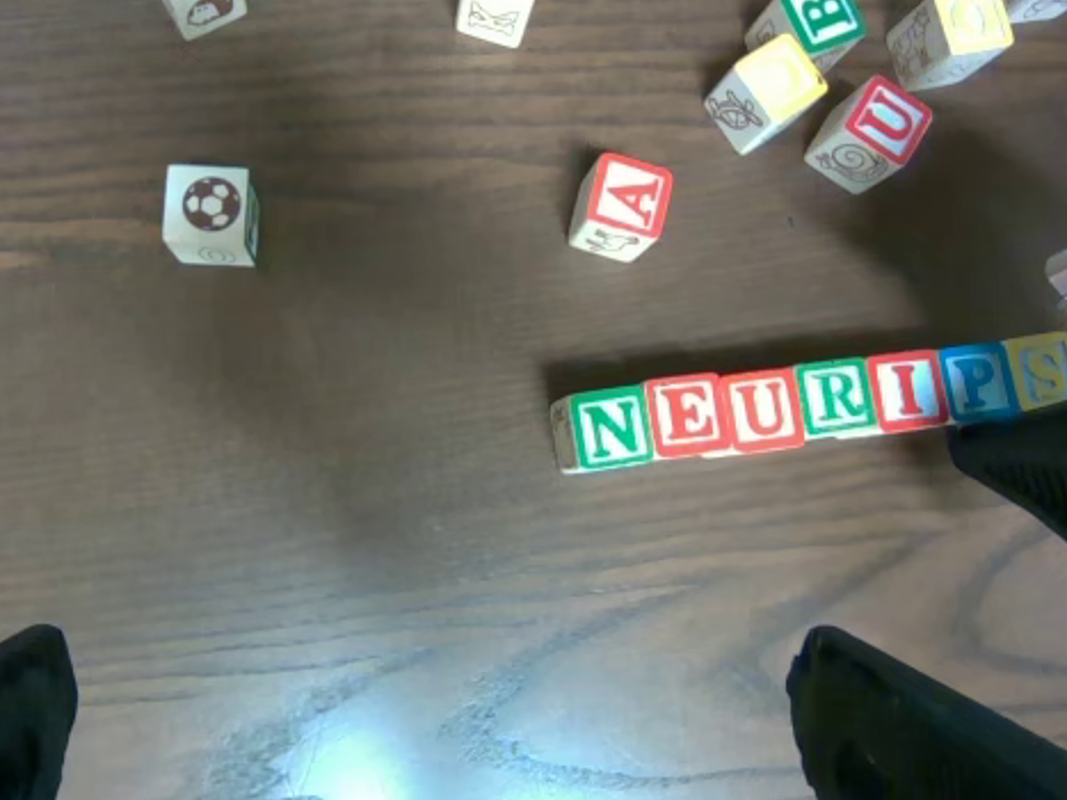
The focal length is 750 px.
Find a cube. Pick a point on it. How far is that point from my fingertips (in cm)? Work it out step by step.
Where the fingertips would meet: at (420, 669), depth ≈ 9.5 cm
Cube: at (209, 222), depth ≈ 27.3 cm
Forward = object depth − fingertip depth = 27.3 − 9.5 = 17.8 cm
Right of the fingertips ≈ -8.0 cm
Down from the fingertips ≈ -10.2 cm
Distance = √(forward² + right² + down²) = √(17.8² + (-8.0)² + (-10.2)²) = 22.0 cm
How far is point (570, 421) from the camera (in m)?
0.278
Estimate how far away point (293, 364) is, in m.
0.300
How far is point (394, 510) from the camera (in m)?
0.296
